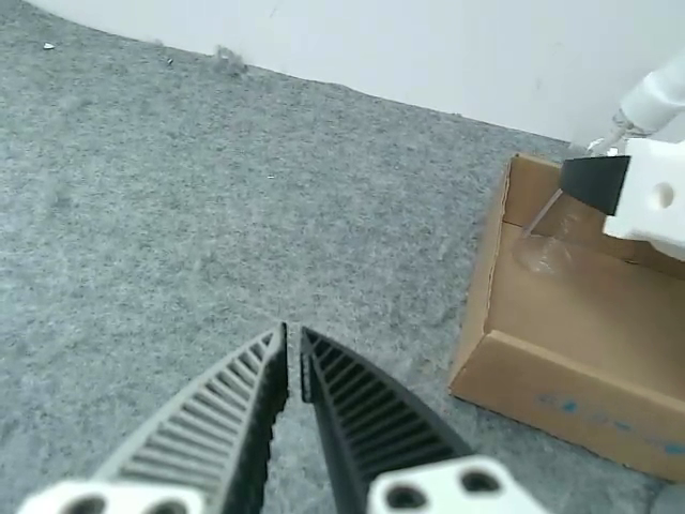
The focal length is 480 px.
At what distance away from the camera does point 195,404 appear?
97mm

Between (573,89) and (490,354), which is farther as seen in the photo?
(573,89)

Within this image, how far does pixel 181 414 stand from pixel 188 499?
0.027m

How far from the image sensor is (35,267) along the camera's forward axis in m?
0.246

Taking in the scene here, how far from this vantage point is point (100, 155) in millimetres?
302

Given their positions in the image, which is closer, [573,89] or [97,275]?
[97,275]

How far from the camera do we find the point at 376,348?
0.227 m

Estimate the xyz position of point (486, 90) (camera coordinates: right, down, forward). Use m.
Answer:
(0.127, -0.149, 0.423)

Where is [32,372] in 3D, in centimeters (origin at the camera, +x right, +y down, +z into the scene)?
(-13.5, 4.8, 21.2)

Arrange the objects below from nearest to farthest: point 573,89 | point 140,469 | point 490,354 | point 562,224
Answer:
point 140,469
point 490,354
point 562,224
point 573,89

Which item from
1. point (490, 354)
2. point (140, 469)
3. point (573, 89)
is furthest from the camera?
point (573, 89)

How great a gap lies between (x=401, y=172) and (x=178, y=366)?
18.7 centimetres

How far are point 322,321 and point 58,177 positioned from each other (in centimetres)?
17.9

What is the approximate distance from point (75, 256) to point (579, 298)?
0.268m

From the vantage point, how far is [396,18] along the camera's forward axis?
0.386 metres

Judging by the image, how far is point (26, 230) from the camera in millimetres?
260

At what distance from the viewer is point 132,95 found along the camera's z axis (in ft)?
1.146

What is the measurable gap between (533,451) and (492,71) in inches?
12.66

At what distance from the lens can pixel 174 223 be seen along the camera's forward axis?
0.876 feet

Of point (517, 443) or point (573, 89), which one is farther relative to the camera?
point (573, 89)

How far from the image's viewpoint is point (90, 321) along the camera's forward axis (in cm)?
22.9

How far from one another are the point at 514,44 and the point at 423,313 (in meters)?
0.274

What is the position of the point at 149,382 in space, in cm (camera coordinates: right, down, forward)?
(-8.3, 5.2, 20.9)
